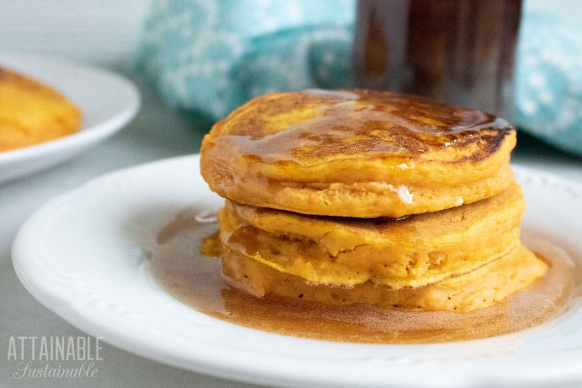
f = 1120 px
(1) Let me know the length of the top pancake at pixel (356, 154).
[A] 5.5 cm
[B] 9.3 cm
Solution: B
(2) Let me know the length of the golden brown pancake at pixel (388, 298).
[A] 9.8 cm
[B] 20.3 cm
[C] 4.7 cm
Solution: A
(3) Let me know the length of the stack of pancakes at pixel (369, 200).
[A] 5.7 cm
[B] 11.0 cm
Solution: B
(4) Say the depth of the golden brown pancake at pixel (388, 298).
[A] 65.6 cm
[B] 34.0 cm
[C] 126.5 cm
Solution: B
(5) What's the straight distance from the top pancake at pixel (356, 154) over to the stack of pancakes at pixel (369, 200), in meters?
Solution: 0.014 m
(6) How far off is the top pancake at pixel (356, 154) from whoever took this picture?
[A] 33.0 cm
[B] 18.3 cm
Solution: A
